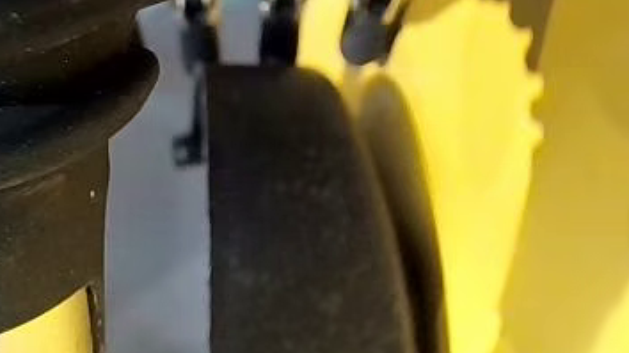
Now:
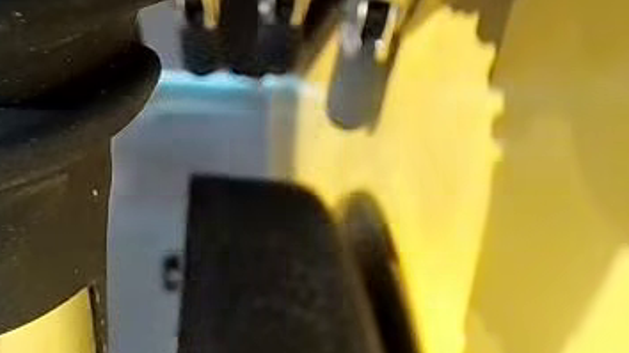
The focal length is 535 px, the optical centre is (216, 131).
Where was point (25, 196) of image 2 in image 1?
on the gripper
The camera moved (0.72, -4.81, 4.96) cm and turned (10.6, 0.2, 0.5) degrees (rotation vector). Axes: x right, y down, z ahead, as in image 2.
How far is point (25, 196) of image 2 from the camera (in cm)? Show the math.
In image 1: it moves with the camera, so can't triangulate
Estimated depth ≈ 6.2 cm
